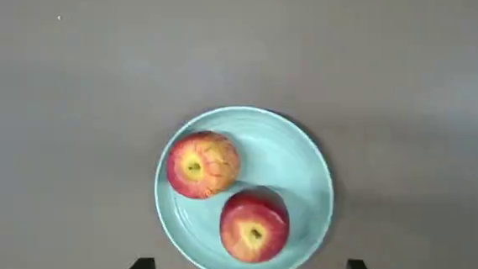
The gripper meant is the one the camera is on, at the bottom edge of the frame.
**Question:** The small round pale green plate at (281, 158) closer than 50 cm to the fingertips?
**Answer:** Yes.

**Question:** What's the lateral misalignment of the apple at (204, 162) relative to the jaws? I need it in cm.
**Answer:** 6.0 cm left, more or less.

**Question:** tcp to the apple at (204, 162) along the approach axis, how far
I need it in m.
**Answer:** 0.172 m along the approach axis.

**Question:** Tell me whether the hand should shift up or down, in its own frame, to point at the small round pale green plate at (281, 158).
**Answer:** Move the gripper up.

